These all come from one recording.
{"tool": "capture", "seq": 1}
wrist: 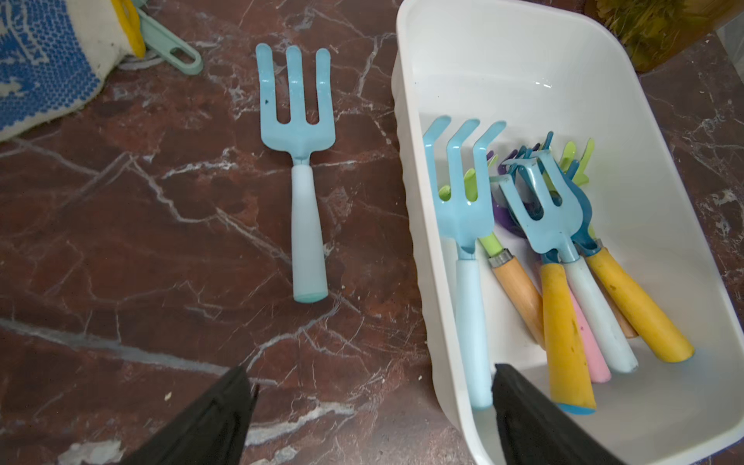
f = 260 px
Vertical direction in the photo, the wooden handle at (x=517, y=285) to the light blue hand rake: up.
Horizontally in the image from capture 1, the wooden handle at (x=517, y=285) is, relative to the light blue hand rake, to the right.
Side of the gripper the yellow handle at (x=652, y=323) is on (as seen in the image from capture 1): right
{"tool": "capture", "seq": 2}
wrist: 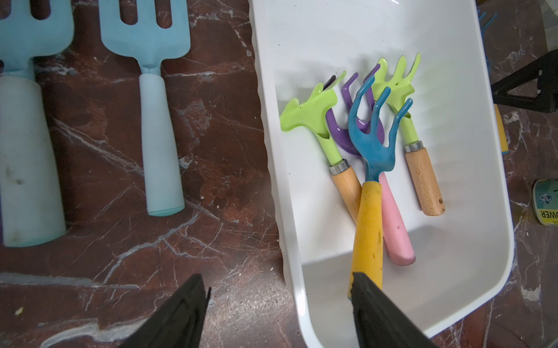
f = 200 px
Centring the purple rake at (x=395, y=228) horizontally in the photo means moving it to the left.
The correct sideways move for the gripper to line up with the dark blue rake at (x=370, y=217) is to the right.
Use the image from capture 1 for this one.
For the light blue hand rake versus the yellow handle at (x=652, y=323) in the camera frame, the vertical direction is up.
